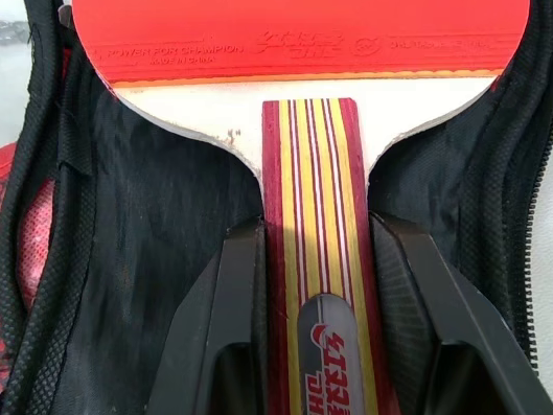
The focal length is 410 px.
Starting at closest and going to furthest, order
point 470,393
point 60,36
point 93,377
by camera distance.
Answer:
point 470,393 → point 93,377 → point 60,36

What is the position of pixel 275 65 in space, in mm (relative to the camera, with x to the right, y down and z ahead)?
(0, -38, 110)

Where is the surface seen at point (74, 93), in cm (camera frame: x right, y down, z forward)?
(-6.5, -3.7, 13.0)

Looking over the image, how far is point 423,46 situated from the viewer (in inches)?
4.44

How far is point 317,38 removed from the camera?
11.2 cm

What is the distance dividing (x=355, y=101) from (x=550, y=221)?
6.4cm

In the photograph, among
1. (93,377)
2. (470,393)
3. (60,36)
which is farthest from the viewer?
(60,36)

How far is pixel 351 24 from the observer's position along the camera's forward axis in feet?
0.374

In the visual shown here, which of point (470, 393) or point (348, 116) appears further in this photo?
point (348, 116)

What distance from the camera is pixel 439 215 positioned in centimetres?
11.5

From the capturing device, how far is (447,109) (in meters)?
0.107

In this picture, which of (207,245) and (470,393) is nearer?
(470,393)

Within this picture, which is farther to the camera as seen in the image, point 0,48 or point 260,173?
point 0,48

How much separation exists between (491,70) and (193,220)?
9.2 cm

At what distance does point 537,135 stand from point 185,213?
10.8cm

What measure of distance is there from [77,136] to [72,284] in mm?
46

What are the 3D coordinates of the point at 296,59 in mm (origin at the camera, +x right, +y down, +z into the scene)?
(5, -40, 111)

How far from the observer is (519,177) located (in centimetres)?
11.9

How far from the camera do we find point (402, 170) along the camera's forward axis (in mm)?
122

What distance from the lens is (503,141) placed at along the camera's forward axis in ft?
0.402

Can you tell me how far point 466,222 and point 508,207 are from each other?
0.013 meters

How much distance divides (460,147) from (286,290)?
7.6cm

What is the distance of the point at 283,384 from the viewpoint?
78 mm
